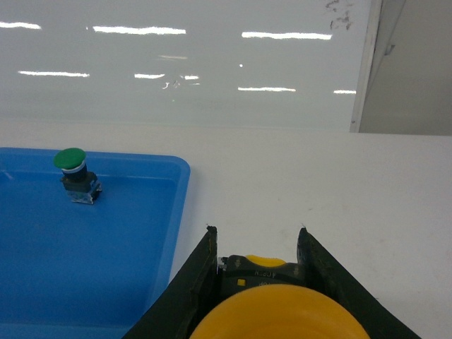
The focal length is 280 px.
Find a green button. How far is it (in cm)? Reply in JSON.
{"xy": [69, 158], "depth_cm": 35.6}
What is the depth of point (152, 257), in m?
0.34
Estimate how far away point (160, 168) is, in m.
0.44
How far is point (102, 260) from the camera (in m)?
0.34
